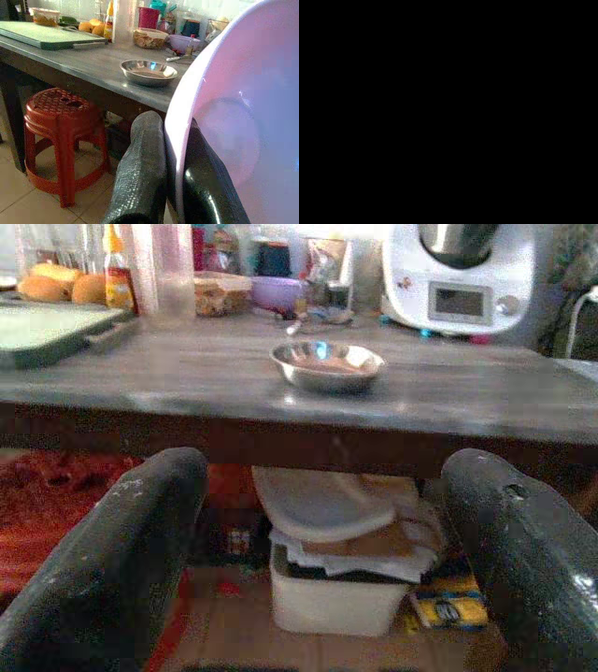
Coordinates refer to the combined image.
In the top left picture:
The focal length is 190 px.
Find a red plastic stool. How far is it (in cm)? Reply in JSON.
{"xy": [62, 121], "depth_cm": 66.9}
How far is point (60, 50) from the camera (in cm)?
56.2
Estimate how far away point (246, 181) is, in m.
0.138
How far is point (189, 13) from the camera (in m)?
0.882
